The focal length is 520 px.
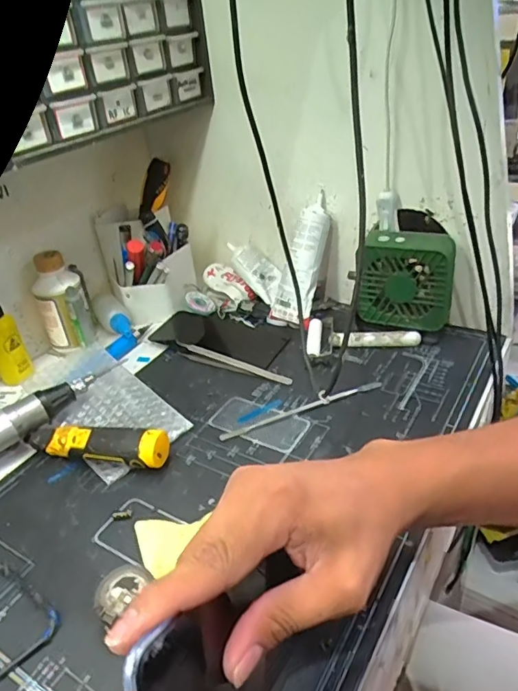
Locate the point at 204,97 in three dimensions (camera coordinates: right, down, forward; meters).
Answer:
(-0.064, -0.292, 0.611)

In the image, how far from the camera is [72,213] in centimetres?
67.5

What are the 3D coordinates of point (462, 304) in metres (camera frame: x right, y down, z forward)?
(0.226, -0.045, 0.578)

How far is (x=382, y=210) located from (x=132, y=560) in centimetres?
40.9

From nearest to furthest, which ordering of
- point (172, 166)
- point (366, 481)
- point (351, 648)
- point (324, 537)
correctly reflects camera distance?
point (324, 537), point (366, 481), point (351, 648), point (172, 166)

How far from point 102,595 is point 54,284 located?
0.363 m

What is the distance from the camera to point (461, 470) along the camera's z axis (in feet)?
0.959

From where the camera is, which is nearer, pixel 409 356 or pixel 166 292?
pixel 409 356

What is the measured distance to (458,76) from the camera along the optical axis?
370 millimetres

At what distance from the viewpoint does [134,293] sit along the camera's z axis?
646 millimetres

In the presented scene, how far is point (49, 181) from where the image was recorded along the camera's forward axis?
2.151ft

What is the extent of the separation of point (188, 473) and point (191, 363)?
161 millimetres

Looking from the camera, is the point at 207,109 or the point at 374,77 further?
the point at 207,109

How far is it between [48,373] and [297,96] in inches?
14.91

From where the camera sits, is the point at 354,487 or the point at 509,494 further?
the point at 509,494

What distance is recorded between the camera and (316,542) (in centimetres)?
25.1

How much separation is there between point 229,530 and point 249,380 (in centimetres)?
31.5

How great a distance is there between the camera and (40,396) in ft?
1.574

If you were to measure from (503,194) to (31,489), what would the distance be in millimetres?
517

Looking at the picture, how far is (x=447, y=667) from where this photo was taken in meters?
0.496

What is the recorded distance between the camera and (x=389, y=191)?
54.3 centimetres

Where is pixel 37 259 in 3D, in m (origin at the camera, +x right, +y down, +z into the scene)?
(-0.248, -0.096, 0.583)

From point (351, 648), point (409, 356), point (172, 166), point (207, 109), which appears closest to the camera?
point (351, 648)
